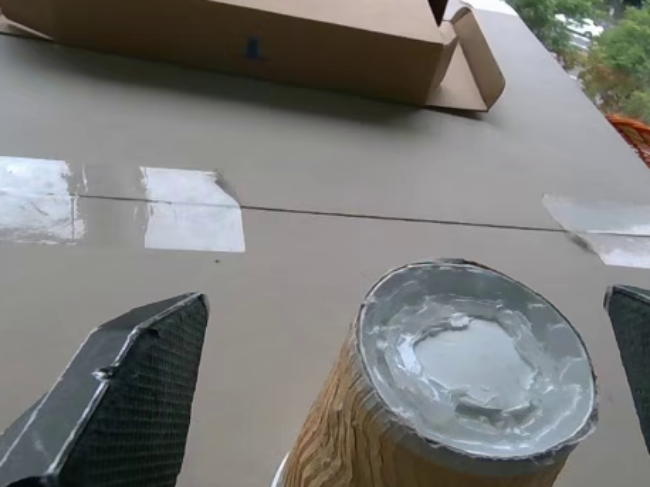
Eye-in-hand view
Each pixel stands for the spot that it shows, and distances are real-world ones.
measured distance the spot at pixel (457, 477) to the spot at pixel (471, 56):
387 mm
measured distance the spot at pixel (327, 473) to the spot at pixel (471, 173):
229 mm
measured distance the spot at pixel (180, 338) to the spot at pixel (233, 33):
288 mm
